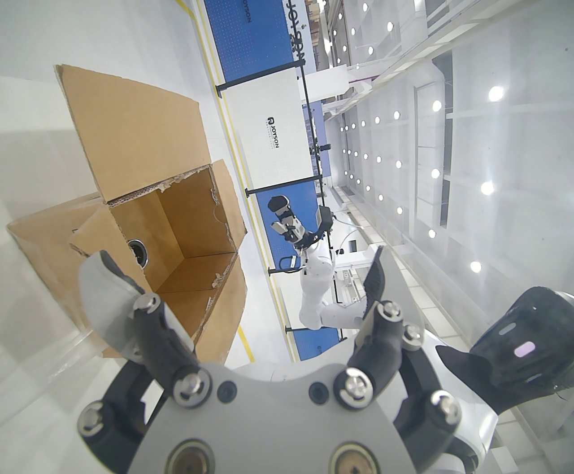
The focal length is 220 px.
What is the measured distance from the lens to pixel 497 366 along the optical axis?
392 mm

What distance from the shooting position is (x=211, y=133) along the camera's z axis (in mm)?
2429

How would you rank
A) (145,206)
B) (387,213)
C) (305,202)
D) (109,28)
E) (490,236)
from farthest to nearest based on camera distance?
(387,213), (490,236), (305,202), (109,28), (145,206)

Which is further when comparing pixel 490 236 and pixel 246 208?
pixel 490 236

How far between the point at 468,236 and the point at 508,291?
1.358 metres

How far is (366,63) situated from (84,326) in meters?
7.429

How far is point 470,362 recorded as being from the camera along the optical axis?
1.418ft

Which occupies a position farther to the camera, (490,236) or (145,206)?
(490,236)

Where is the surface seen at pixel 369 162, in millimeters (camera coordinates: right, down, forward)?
(3442, -2838, 7663)

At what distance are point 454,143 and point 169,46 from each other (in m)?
5.692

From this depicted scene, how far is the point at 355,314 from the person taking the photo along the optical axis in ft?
2.241

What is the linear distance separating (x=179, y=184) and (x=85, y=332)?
32.9cm

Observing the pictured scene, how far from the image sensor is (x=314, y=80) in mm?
5469

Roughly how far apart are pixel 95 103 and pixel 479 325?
22.239ft

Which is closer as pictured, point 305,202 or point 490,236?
point 305,202

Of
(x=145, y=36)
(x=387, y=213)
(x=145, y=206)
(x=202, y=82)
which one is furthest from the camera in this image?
(x=387, y=213)

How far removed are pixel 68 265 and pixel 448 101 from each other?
667.6 centimetres

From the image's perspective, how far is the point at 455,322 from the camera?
5.180 meters

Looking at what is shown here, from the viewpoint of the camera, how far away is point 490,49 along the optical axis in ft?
10.981

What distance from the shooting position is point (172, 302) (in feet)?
1.367

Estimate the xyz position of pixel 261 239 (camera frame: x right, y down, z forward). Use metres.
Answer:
(-0.220, -0.025, 3.609)

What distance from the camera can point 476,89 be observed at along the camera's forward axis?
3821 millimetres

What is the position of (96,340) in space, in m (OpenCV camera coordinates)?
(-0.278, 0.156, 0.319)
